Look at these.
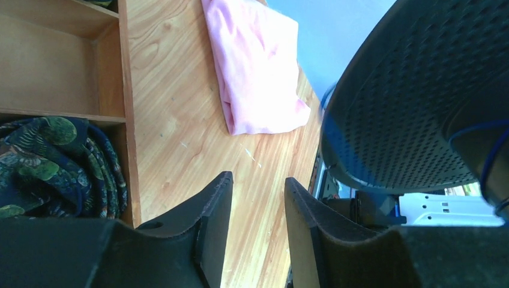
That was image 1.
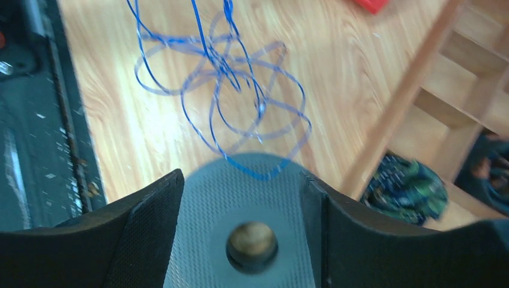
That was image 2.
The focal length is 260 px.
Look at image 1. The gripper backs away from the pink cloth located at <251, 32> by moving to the right.
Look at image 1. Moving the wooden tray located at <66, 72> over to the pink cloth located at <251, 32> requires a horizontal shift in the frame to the right.
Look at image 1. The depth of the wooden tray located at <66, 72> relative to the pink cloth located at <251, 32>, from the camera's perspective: closer.
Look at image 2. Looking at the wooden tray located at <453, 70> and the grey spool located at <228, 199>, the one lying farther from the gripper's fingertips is the wooden tray.
